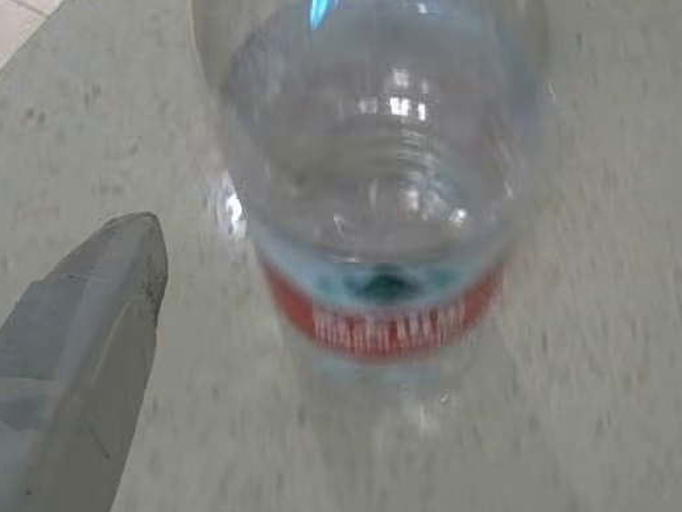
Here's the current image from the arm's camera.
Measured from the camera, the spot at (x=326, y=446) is 25.8 cm away.
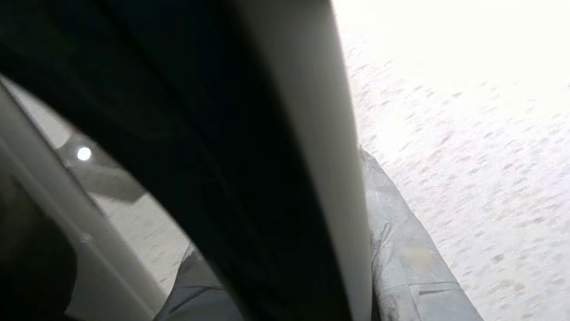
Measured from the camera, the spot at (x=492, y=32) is 35.4 cm away.
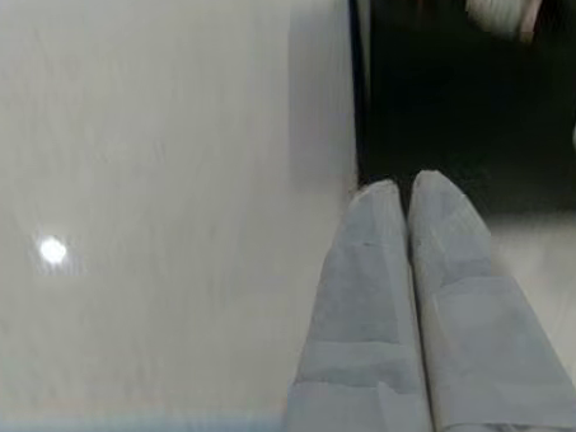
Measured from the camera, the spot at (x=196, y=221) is 44.0 cm away.
